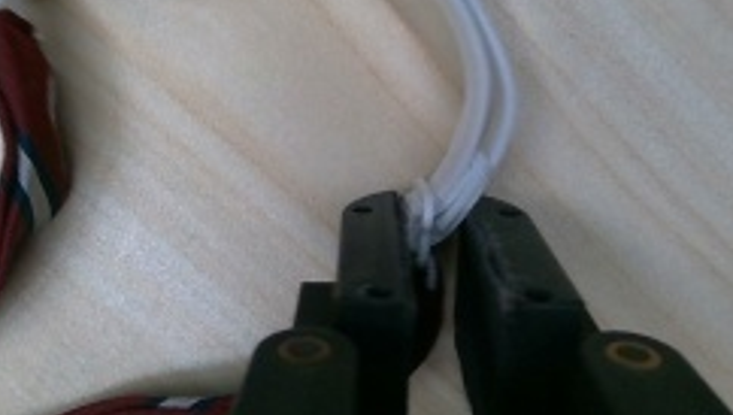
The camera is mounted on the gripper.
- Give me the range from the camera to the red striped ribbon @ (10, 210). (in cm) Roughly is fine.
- Around 10cm.
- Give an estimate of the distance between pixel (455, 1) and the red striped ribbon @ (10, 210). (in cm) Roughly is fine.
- That's roughly 8cm.
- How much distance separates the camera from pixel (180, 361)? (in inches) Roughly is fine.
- It's about 5in away.
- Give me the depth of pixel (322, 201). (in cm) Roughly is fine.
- About 11cm.
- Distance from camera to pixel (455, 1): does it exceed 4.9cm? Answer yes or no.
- yes
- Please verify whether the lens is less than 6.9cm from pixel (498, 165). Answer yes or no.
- no
